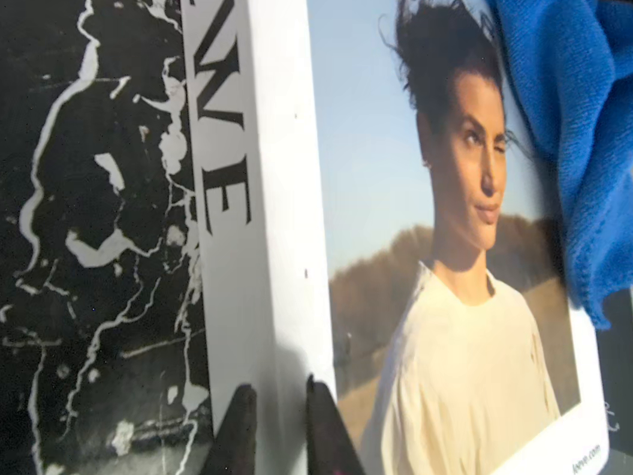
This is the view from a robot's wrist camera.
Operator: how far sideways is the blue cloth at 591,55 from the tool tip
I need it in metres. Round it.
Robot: Right 0.12 metres.
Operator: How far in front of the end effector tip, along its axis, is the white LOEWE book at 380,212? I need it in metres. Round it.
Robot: ~0.04 metres.
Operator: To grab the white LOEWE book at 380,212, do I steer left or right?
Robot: Right.
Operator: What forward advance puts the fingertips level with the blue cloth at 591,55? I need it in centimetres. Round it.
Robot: ~10 centimetres.
